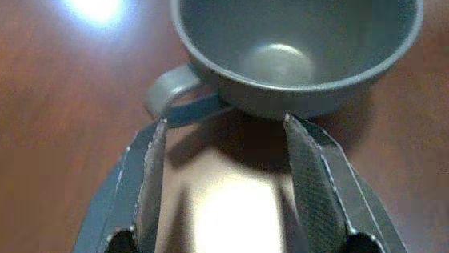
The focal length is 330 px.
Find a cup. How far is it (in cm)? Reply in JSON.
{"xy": [293, 13], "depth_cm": 18.8}
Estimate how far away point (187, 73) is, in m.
0.147
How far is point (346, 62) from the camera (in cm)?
16.4
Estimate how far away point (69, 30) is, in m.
0.237
